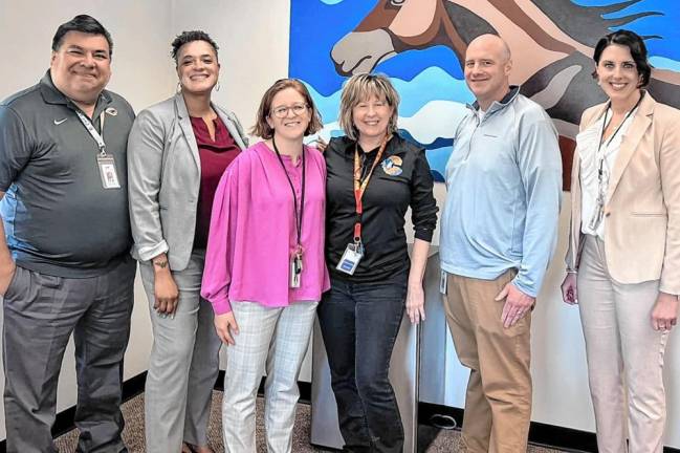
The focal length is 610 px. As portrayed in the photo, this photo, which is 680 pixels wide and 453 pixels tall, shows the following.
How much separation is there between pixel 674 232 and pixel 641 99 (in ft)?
1.57

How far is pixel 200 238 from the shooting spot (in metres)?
2.30

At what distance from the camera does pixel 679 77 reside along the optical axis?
2443mm

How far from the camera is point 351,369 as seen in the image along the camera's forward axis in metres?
2.31

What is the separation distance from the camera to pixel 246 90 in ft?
10.8

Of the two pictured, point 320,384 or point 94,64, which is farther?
point 320,384

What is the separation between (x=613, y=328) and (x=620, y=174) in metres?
0.55

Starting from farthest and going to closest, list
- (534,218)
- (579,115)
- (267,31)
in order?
1. (267,31)
2. (579,115)
3. (534,218)

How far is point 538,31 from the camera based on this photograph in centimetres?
266

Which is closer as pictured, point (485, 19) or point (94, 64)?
point (94, 64)

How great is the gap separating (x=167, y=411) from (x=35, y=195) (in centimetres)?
93

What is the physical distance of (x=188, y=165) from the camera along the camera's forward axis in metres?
2.22

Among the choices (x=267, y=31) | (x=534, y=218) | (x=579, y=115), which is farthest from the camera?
(x=267, y=31)

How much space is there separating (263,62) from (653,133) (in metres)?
1.95

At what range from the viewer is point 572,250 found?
2.27 m

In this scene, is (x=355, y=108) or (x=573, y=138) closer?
(x=355, y=108)

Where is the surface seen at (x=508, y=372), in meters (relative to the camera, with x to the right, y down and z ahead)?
(0.61, 0.53, 2.20)

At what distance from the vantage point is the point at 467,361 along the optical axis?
2.36 metres

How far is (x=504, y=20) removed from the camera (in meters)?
2.71

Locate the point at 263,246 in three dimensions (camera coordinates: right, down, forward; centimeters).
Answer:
(-26, 7, 207)

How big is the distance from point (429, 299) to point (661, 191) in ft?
3.51

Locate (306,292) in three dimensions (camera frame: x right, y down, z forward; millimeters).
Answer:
(-119, 231, 2146)

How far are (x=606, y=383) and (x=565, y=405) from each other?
64 centimetres
